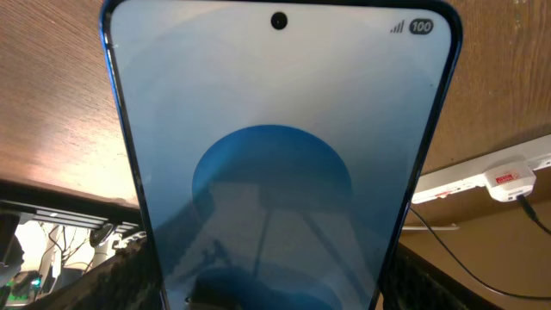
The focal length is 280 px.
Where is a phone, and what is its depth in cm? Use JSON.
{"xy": [280, 94], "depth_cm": 6.6}
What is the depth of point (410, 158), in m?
0.071
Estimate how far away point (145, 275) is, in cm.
8.1
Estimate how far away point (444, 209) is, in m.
0.599
